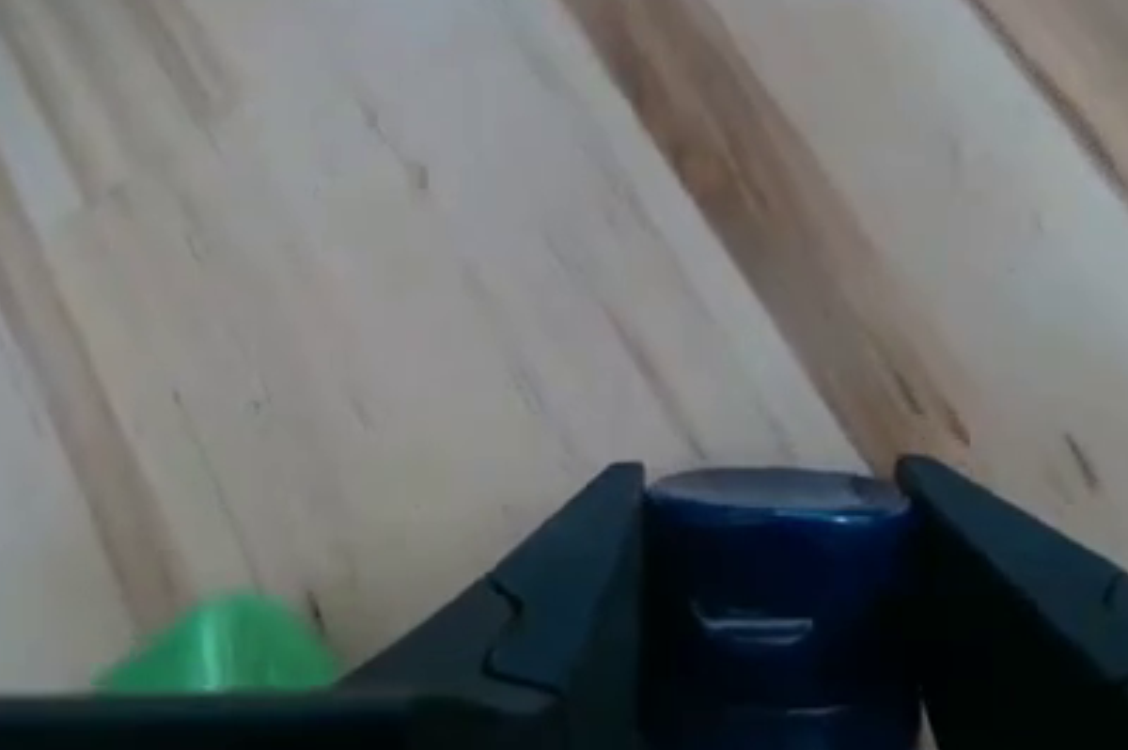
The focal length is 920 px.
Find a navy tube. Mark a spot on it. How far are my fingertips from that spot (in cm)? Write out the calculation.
Where the fingertips would meet: pixel (784, 492), depth ≈ 10.9 cm
Navy tube: pixel (768, 568), depth ≈ 8.4 cm
Forward = object depth - fingertip depth = 8.4 - 10.9 = -2.5 cm
Right of the fingertips ≈ -0.4 cm
Down from the fingertips ≈ 0.3 cm
Straight-line distance = √(forward² + right² + down²) = √((-2.5)² + (-0.4)² + 0.3²) = 2.5 cm
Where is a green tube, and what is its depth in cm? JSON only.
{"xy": [224, 647], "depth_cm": 10.4}
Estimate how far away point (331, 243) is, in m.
0.13
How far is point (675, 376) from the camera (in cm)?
12.0
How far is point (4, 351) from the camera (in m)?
0.14
